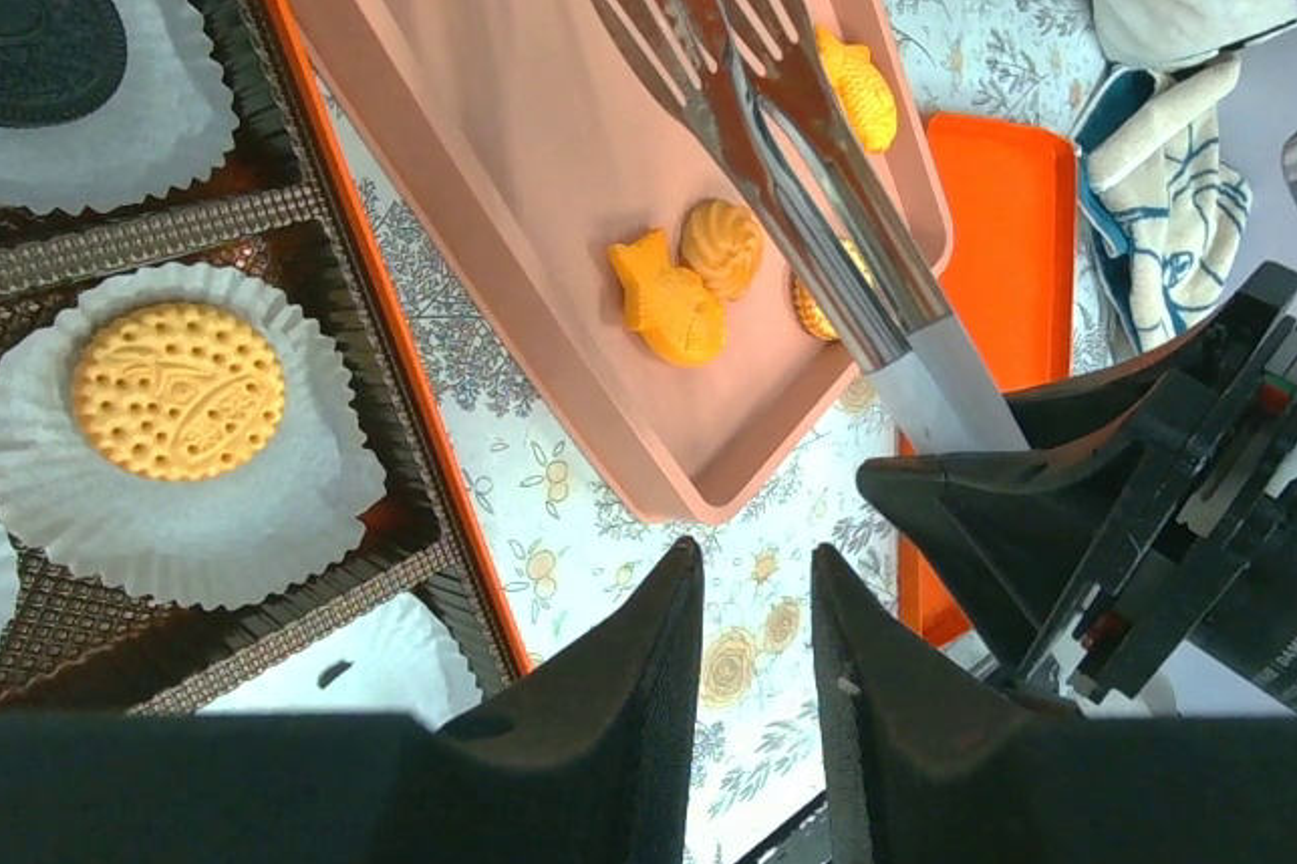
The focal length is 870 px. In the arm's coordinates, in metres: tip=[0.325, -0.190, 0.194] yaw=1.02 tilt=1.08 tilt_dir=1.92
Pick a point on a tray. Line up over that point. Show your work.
Tray: pixel (538, 160)
Where the gripper would land: (354, 465)
Error right in the picture ≈ 0.069 m
Error up in the picture ≈ 0.098 m
Picture right, in the arm's axes = (cos(yaw), sin(yaw)) = (cos(1.02), sin(1.02)) = (0.523, 0.852)
Picture up, in the arm's axes = (-sin(yaw), cos(yaw)) = (-0.852, 0.523)
Move = error right * picture right + error up * picture up = 0.069 * (0.523, 0.852) + 0.098 * (-0.852, 0.523) = (-0.047, 0.110) m
Goal = tip + move = (0.325, -0.190) + (-0.047, 0.110) = (0.278, -0.080) m
Length of the move = sqrt((-0.047)^2 + 0.110^2) = 0.120 m
Lined up already (within 0.02 m)? 0.120 >= 0.02, so no
